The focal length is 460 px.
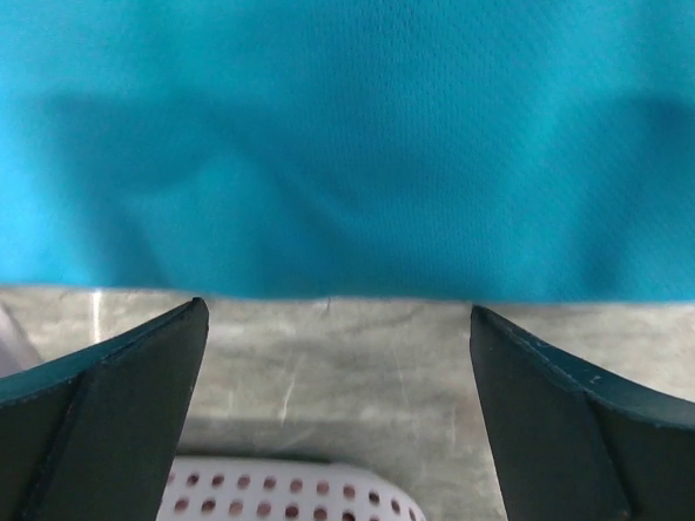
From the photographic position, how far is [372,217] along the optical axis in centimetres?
13.1

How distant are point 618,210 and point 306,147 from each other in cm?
8.5

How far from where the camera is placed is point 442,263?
0.134 meters

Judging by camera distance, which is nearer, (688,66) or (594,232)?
(688,66)

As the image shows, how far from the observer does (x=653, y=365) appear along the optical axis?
16.1cm

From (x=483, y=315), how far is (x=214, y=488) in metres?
0.134

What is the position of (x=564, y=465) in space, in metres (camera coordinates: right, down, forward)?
(0.039, 0.037, 0.081)

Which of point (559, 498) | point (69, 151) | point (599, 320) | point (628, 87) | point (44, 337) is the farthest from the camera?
point (44, 337)

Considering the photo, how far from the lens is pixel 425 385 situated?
17.6 cm

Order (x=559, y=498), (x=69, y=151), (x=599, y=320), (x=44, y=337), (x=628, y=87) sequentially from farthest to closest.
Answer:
(x=44, y=337) > (x=599, y=320) > (x=69, y=151) > (x=628, y=87) > (x=559, y=498)

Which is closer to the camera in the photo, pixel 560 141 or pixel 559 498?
pixel 559 498

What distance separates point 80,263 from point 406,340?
110mm

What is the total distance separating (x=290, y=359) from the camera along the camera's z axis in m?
0.173

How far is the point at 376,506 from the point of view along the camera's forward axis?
190 mm

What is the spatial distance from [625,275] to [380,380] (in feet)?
0.301

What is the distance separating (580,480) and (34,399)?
8.9 centimetres

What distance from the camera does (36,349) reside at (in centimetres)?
18.0

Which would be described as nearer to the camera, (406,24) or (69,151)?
(406,24)

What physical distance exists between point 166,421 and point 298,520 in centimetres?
8.6

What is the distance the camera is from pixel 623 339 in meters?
0.154

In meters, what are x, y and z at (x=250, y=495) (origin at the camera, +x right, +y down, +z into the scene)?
(-0.039, 0.095, 0.185)

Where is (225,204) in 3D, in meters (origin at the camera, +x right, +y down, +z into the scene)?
(-0.035, -0.016, 0.132)

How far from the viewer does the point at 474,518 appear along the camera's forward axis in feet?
0.785
